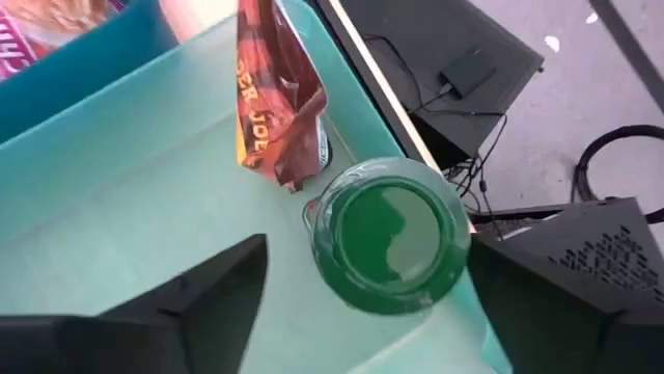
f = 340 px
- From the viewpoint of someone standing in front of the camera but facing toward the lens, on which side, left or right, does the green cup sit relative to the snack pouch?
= left
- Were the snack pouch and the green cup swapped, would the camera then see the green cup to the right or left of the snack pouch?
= left
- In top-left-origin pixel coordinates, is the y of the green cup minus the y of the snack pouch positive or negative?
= positive
